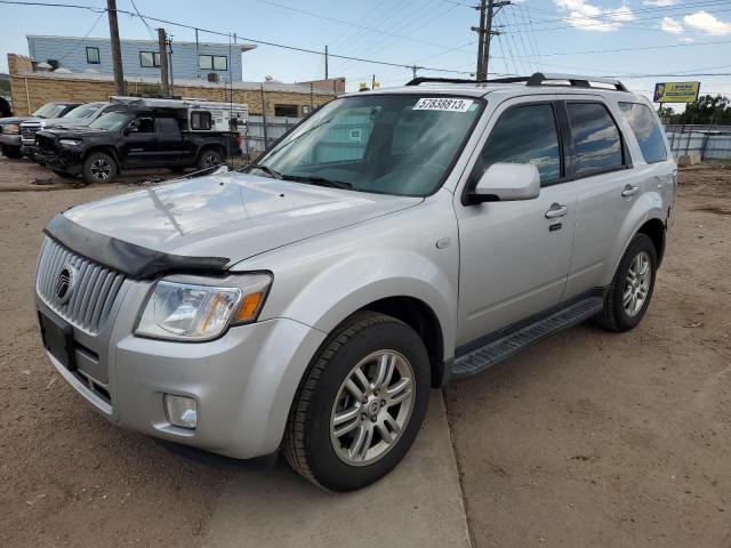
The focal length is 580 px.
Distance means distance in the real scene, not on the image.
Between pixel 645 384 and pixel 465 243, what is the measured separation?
6.14ft

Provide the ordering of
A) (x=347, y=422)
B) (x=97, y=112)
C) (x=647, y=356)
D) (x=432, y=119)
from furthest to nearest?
(x=97, y=112)
(x=647, y=356)
(x=432, y=119)
(x=347, y=422)

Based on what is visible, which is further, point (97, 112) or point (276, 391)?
point (97, 112)

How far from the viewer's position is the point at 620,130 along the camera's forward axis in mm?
4203

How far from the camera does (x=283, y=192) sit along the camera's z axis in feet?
9.89

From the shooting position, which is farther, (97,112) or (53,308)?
(97,112)

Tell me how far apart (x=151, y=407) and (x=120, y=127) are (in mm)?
12779

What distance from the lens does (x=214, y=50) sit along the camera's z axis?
152ft

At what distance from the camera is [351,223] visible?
251 centimetres

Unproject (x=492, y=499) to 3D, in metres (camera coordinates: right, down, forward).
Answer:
(0.58, 1.02, 2.64)

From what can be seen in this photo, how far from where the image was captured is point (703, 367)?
409cm

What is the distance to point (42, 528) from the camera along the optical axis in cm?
238

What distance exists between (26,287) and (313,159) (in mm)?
3441

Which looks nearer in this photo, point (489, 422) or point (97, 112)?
point (489, 422)

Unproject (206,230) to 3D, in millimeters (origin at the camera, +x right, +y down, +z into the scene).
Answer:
(-643, -178, 2354)

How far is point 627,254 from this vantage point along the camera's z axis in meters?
4.32

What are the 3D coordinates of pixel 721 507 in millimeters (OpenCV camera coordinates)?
(1602, 1052, 2625)

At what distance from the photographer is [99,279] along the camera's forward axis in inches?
90.4

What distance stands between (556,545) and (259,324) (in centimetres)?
151

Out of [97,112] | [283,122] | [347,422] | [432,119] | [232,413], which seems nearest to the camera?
[232,413]

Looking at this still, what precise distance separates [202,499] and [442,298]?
55.6 inches

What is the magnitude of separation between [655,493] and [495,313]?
114cm

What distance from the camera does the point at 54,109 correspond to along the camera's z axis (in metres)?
18.5
